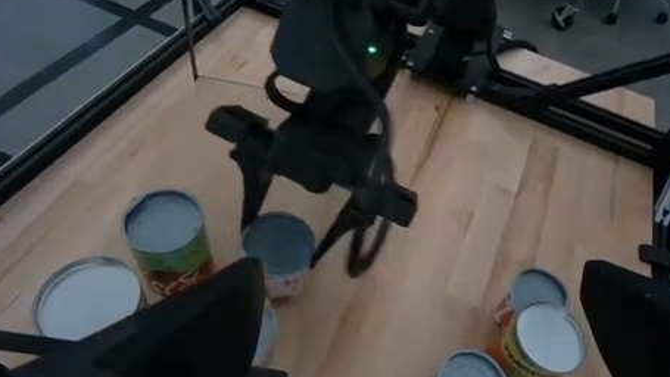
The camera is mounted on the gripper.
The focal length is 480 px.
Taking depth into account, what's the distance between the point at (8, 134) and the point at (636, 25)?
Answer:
9.9 feet or so.
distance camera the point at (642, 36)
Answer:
8.1 feet.
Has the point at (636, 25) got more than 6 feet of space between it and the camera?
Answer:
yes
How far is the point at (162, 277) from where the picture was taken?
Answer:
About 1.4 feet.
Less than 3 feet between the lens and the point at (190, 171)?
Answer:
yes
